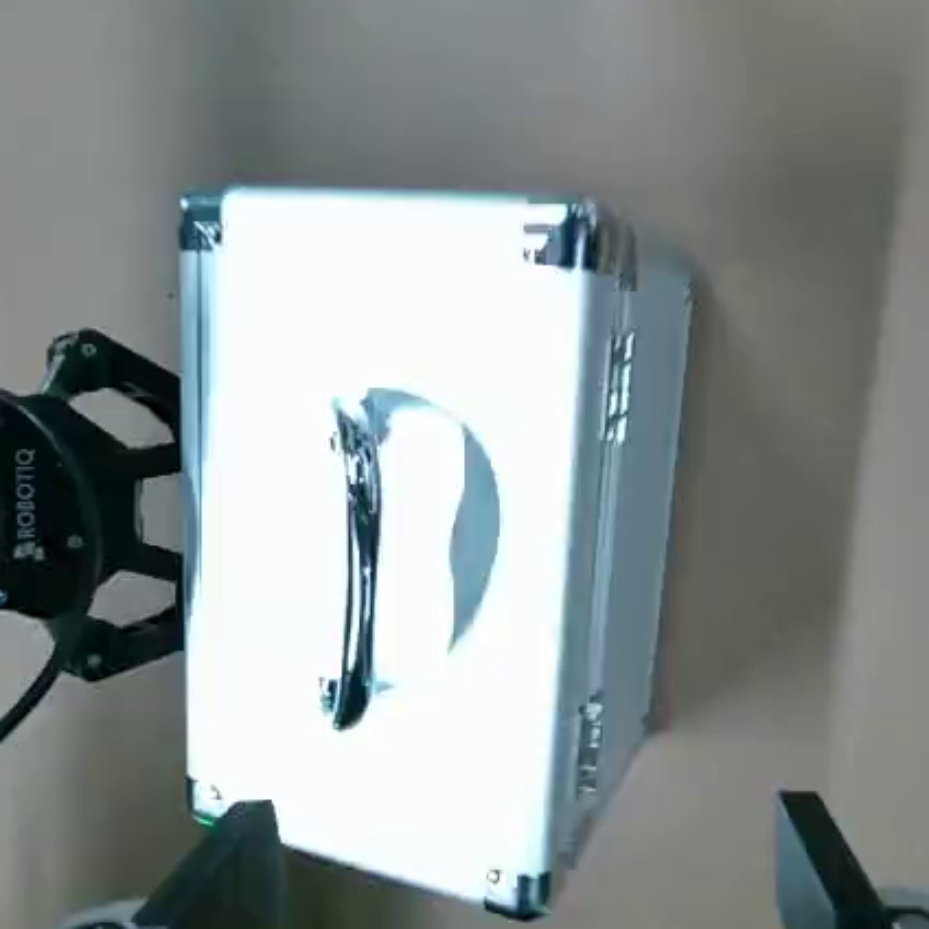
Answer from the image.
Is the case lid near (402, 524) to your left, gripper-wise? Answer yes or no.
yes
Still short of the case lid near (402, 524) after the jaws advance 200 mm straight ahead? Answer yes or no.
no
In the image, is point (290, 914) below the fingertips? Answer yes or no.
yes
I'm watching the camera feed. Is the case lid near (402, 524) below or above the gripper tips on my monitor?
above
